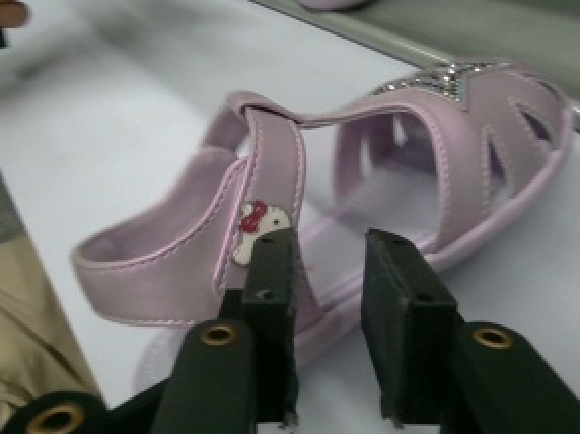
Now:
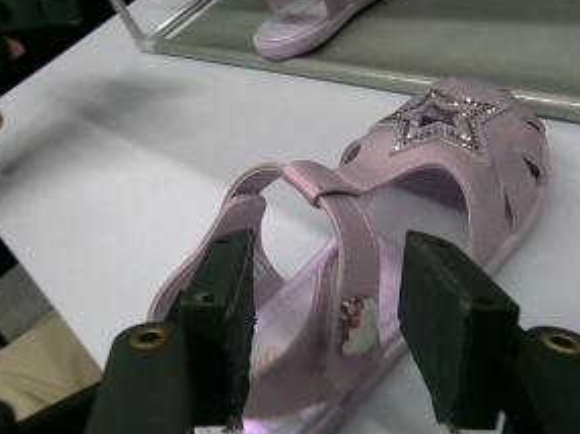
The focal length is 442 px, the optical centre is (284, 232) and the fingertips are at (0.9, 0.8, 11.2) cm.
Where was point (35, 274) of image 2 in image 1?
[15, 193]
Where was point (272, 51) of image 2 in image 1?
out of view
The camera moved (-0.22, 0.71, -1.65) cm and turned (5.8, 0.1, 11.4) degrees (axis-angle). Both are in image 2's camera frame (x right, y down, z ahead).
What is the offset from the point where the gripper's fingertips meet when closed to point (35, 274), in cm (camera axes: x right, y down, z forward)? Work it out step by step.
Same point in image 1: (15, 193)
Lens distortion: small
With the camera's turn undone = (15, 193) rotated by (-5.8, -0.1, -11.4) degrees = (15, 292)
Disparity in x = 15 − 35 = -20 px
Pixels from centre = 15 − 284 = -269 px
Depth = (focal length × move right − pixels from centre × move ahead) ÷ disparity = (442 × (-0.22) − (-269) × (-1.65)) ÷ (-20) = (-97.24 − 443.85) ÷ (-20) = -541.09 ÷ (-20) = 27.1 cm
Right of the camera = (x − centre x) × depth ÷ focal length = (35 − 284) × 27.1 ÷ 442 = -15.3 cm
Down from the camera = (y − centre y) × depth ÷ focal length = (274 − 232) × 27.1 ÷ 442 = 2.6 cm
Offset = (right, down, depth) − fingertips = (-15.3, 2.6, 27.1) − (0.9, 0.8, 11.2) = (-16.2, 1.8, 15.9) cm
Between the fingers? no
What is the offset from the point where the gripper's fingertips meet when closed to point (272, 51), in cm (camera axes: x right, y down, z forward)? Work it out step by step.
Same point in image 1: out of view, so can't triangulate
Depth by eye ≈ 29.7 cm
Right of the camera = (x − centre x) × depth ÷ focal length = (272 − 284) × 29.7 ÷ 442 = -0.8 cm
Down from the camera = (y − centre y) × depth ÷ focal length = (51 − 232) × 29.7 ÷ 442 = -12.2 cm
Offset = (right, down, depth) − fingertips = (-0.8, -12.2, 29.7) − (0.9, 0.8, 11.2) = (-1.7, -13.0, 18.5) cm
Between the fingers? no
